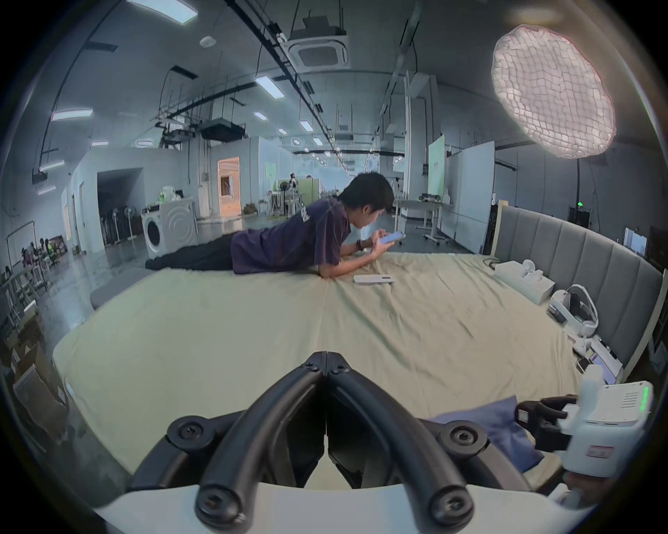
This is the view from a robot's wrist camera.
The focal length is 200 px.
* **camera-nearest of the surface at 317,219 and the surface at 492,166:** the surface at 317,219
* **range to the surface at 406,191:** 5.54 m
* **the surface at 210,138 z distance from camera:** 5.17 m
* **the surface at 491,367 camera range:** 0.31 m
* **3D distance between the surface at 491,367 and the surface at 492,166:** 3.00 m
* **the surface at 308,154 distance from viewpoint:** 6.56 m
* **estimated 3D distance, the surface at 317,219 to the surface at 308,154:** 7.17 m
* **the surface at 340,282 depth estimate:** 0.72 m
